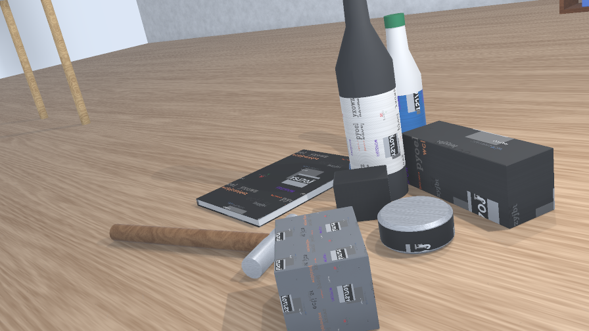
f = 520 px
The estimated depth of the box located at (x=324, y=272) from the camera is 17.6 inches.
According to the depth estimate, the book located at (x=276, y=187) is 31.9 inches from the camera.
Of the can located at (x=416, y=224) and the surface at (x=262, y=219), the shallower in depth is the can located at (x=416, y=224).
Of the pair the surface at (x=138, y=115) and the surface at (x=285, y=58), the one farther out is the surface at (x=285, y=58).
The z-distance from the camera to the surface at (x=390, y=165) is 27.5 inches.
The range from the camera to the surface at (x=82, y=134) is 60.6 inches.
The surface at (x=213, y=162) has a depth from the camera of 40.9 inches.
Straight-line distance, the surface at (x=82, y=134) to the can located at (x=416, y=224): 48.9 inches.
